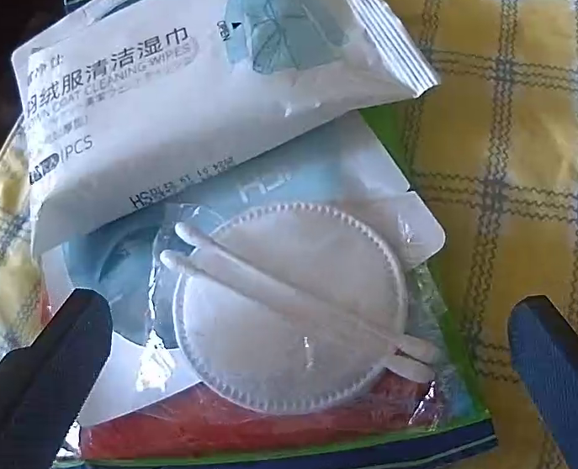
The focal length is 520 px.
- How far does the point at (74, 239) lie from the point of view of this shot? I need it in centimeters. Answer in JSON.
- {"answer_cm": 15.8}
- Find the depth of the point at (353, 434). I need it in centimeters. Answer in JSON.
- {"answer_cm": 12.1}
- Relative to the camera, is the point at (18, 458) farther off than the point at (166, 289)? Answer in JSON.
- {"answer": false}
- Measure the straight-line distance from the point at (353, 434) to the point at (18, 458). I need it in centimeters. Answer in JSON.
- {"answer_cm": 7.8}
